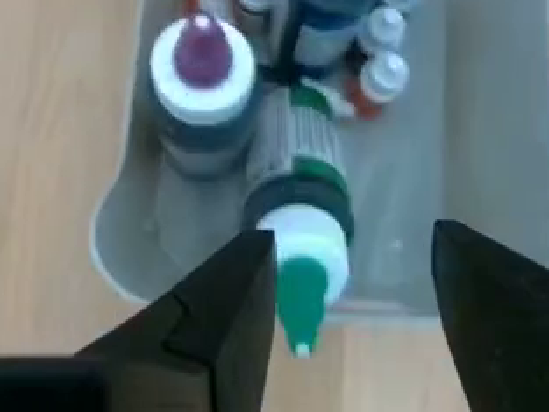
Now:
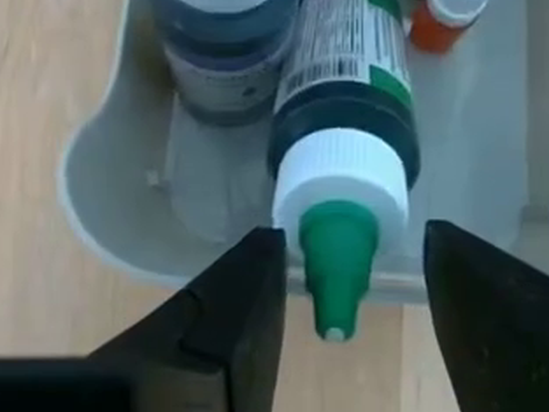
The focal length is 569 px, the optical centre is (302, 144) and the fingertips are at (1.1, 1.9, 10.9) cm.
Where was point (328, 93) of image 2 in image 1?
[286, 180]
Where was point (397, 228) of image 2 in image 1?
[340, 273]
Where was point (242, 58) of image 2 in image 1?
[219, 147]
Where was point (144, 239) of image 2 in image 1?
[146, 275]
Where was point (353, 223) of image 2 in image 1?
[309, 271]
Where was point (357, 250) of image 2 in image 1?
[313, 289]
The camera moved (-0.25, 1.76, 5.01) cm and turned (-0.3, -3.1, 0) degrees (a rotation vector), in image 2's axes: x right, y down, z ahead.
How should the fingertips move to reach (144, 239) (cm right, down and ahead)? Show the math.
In image 1: (146, 275)
Lens distortion: small
Corrected for the turn = (146, 275) rotated by (0.3, 3.1, 0) degrees = (179, 270)
Disparity in x = 179 - 144 = 35 px
Pixels from centre = 179 - 302 = -123 px
Depth = (focal length · move right - pixels from centre · move ahead) / disparity = (569 · (-0.25) - (-123) · 5.01) / 35 = (-142.25 - (-616.23)) / 35 = 473.98 / 35 = 13.5 cm
Right of the camera = (x - centre x) · depth / focal length = (144 - 302) · 13.5 / 569 = -3.7 cm
Down from the camera = (y - centre y) · depth / focal length = (239 - 144) · 13.5 / 569 = 2.3 cm
From the fingertips = (right, down, depth) - fingertips = (-3.7, 2.3, 13.5) - (1.1, 1.9, 10.9) = (-4.8, 0.4, 2.6) cm
Between the fingers? no
